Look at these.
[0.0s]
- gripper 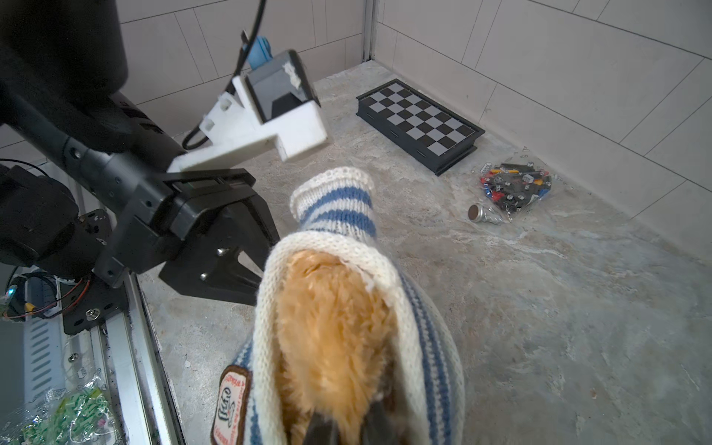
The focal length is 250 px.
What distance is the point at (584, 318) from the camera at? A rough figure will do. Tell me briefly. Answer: 341 mm.
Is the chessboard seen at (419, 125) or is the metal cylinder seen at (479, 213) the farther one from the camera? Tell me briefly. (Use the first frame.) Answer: Farther: the chessboard
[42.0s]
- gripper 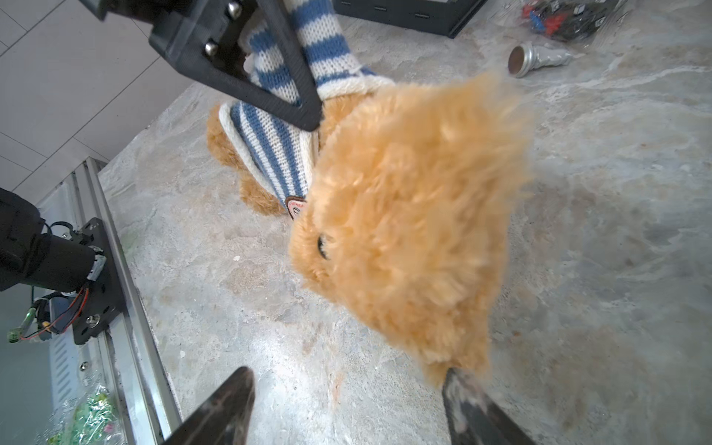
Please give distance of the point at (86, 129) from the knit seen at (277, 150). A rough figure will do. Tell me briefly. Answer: Best guess: 610 mm.
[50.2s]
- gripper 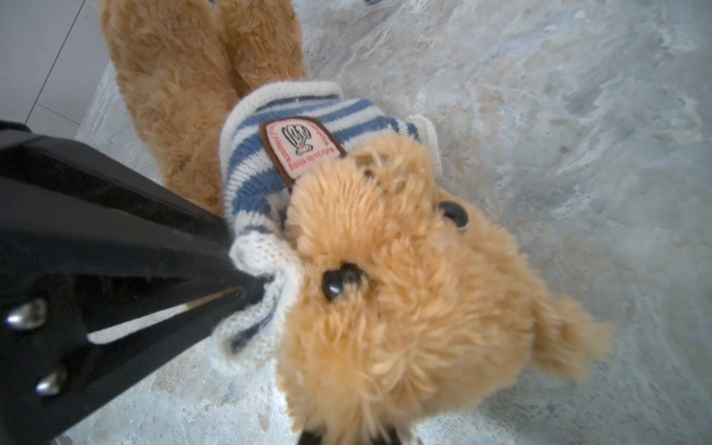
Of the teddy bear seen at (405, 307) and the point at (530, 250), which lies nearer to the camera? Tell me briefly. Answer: The teddy bear seen at (405, 307), it seems.
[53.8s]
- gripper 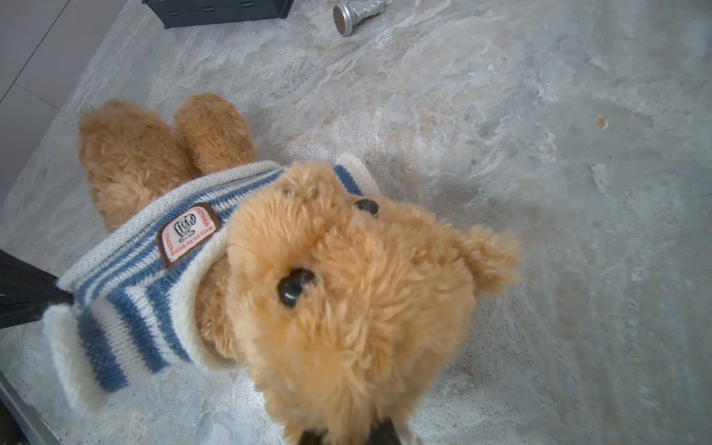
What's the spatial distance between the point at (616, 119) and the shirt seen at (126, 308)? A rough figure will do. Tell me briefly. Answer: 335 mm
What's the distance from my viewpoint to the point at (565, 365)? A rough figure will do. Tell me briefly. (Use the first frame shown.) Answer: Estimated at 311 mm.
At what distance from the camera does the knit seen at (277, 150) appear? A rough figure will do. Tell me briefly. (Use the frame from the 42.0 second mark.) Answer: About 167 mm.
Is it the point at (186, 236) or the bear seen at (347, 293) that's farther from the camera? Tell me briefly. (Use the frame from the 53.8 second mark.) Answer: The point at (186, 236).
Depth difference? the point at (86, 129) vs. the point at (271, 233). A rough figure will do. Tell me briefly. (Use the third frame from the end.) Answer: Just about 211 mm.
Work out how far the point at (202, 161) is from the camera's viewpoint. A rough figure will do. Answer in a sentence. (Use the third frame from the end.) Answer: The camera is 402 mm from the point at (202, 161).
